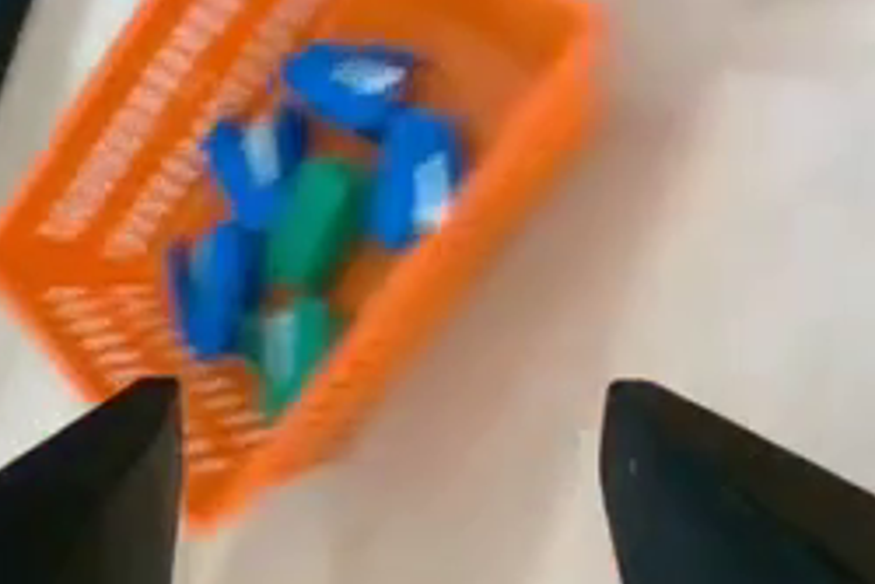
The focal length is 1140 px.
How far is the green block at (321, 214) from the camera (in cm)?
30.9
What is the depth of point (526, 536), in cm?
28.6
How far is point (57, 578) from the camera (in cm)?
6.8
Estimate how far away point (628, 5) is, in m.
0.296
